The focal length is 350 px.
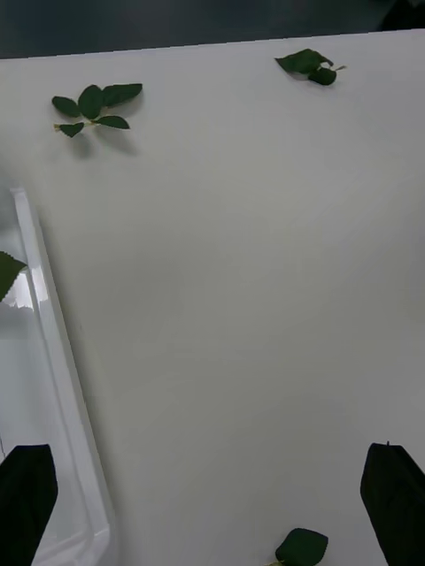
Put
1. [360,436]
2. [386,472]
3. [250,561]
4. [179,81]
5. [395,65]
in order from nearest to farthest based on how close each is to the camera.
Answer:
[386,472] < [250,561] < [360,436] < [179,81] < [395,65]

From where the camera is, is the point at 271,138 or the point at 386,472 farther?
the point at 271,138

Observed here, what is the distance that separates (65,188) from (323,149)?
0.377 m

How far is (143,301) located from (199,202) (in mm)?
148

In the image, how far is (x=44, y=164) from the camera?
0.407 meters

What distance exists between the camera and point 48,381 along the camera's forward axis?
0.316 m

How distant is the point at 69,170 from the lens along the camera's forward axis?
412mm

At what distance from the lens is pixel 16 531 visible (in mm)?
83

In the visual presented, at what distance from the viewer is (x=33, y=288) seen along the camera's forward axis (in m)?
0.342

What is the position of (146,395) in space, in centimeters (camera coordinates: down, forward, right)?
(11.2, 34.4, -6.4)

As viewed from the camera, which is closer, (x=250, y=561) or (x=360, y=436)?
(x=250, y=561)

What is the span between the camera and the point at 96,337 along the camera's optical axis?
35.2 cm

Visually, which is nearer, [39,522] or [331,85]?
[39,522]

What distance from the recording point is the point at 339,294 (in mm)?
442

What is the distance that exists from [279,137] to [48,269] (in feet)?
1.232

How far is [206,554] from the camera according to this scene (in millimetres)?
309

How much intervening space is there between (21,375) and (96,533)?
14.7 cm

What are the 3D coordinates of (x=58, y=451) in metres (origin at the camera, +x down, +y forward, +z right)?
(0.147, 0.299, -0.132)

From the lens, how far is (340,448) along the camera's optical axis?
14.65 inches

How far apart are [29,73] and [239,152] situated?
29.3 centimetres

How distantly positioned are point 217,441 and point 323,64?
60.2 cm

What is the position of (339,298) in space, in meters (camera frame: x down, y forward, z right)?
(0.019, 0.440, 0.163)

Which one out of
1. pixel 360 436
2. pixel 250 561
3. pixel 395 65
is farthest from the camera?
pixel 395 65
